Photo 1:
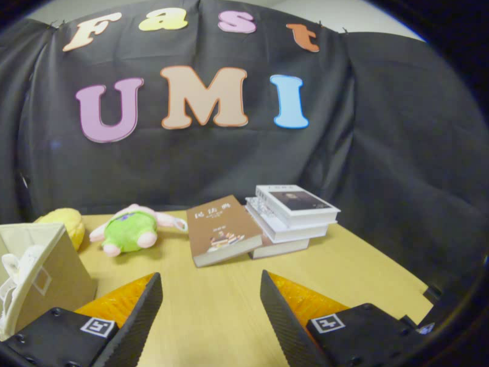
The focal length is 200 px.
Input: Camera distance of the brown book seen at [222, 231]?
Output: 47.6 cm, roughly.
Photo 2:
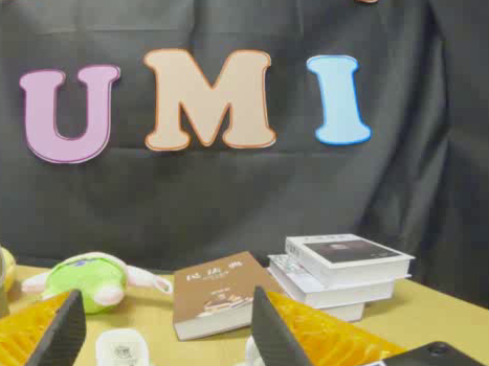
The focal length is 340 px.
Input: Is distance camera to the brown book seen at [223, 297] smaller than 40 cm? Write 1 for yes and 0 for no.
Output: 0
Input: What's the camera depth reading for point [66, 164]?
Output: About 86.8 cm from the camera.
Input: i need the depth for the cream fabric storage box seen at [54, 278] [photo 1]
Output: Looks like 13.9 cm.
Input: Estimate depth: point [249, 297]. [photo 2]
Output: Somewhere near 50.1 cm.
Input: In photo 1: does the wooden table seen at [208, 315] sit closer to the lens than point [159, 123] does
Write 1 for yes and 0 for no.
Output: 1
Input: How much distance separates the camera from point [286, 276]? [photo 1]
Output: Approximately 38.9 cm.
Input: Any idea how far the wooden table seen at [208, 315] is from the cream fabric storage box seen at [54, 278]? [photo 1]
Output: Just about 26.3 cm.
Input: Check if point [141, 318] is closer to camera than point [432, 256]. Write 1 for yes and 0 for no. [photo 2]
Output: 1
